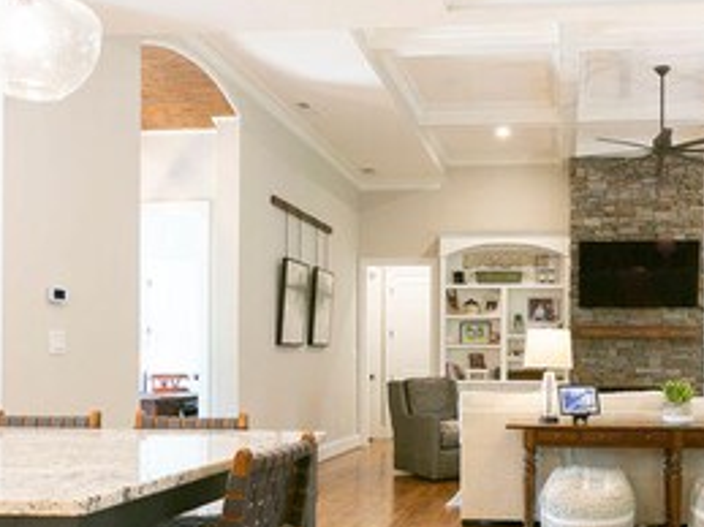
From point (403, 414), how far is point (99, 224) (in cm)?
333

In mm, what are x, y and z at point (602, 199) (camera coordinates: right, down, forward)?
(2818, -713, 8636)

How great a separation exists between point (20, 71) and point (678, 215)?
24.5ft

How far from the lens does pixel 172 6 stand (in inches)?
175

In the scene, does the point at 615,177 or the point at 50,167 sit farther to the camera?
the point at 615,177

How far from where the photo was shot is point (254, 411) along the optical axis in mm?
6518

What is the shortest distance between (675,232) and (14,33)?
24.5 ft

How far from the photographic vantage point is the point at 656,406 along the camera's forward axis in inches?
203

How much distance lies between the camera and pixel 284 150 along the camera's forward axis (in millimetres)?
7330

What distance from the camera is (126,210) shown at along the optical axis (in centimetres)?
493

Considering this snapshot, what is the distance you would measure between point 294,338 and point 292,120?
6.28ft

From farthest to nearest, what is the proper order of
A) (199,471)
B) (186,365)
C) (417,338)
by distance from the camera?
1. (417,338)
2. (186,365)
3. (199,471)

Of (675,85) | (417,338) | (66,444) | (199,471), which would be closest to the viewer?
(199,471)

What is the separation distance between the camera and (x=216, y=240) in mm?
6483

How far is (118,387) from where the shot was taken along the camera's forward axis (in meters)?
4.86

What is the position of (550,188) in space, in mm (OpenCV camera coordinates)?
(2348, -861, 9136)

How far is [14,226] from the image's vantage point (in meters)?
4.39

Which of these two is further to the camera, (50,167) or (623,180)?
(623,180)

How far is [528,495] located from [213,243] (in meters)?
3.25

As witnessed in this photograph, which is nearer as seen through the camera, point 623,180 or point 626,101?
point 626,101

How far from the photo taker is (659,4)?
3906mm

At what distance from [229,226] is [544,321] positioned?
13.7 ft

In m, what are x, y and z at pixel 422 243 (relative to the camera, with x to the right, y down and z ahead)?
(0.89, -0.22, 9.51)
